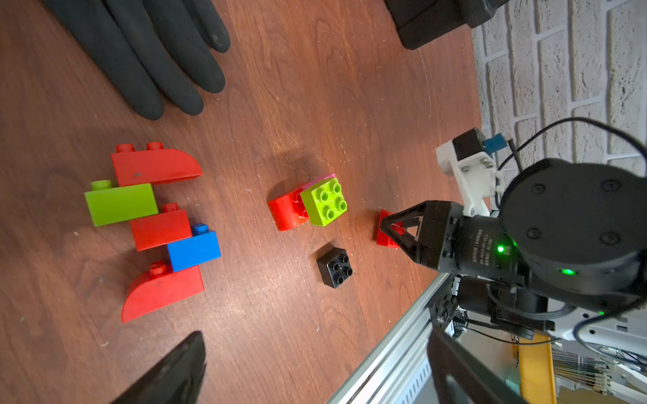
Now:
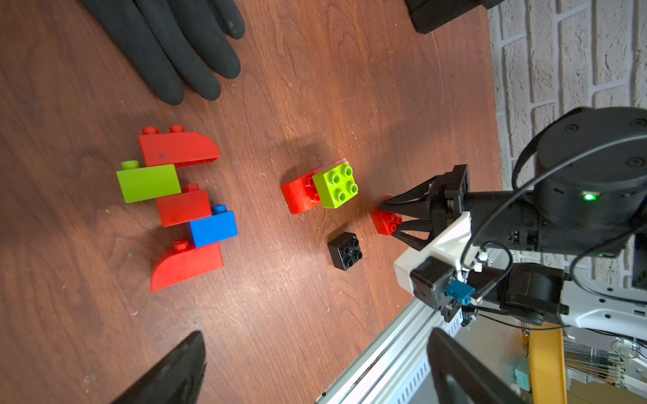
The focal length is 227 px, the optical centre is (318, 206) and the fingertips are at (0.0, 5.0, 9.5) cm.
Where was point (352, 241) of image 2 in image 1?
[342, 257]
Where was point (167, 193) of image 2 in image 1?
[142, 214]
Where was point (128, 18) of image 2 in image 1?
[104, 30]
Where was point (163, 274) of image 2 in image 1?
[137, 301]
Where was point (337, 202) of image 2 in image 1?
[326, 220]
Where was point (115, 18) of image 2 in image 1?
[89, 29]
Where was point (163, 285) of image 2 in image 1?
[136, 314]
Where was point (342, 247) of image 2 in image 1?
[331, 263]
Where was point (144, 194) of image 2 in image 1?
[116, 216]
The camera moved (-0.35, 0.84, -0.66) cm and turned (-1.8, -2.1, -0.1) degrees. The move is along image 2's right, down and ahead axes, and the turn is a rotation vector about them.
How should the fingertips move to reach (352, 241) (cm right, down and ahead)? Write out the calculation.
In image 1: (342, 257)
Lens distortion: small, but non-square pixels can throw off triangulation
Depth by eye ≈ 27.1 cm
Right of the camera ≈ 4.0 cm
Down from the camera ≈ 4.0 cm
From the fingertips = (right, down, depth) - fingertips = (4.0, 4.0, 27.1) - (0.0, 5.0, 9.5) = (4.0, -1.0, 17.6) cm
If I closed now, would that point be between the fingertips? no
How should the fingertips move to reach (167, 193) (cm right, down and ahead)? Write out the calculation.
In image 1: (142, 214)
Lens distortion: small
With the camera's turn undone = (142, 214) rotated by (1.8, 2.1, 0.1) degrees = (155, 206)
Shift in y = 206 - 193 = 13 px
Pixels from centre = 206 - 206 = 0 px
Depth = (focal length · move down - pixels from centre · move ahead) / shift = (227 · 0.84 - 0 · (-0.66)) / 13 = (190.68 - 0) / 13 = 190.68 / 13 = 14.7 cm
Right of the camera = (x - centre x) · depth / focal length = (167 - 318) · 14.7 / 227 = -9.8 cm
Down from the camera = (y - centre y) · depth / focal length = (193 - 206) · 14.7 / 227 = -0.8 cm
From the fingertips = (right, down, depth) - fingertips = (-9.8, -0.8, 14.7) - (0.0, 5.0, 9.5) = (-9.8, -5.8, 5.2) cm
If I closed now, would that point be between the fingertips? no
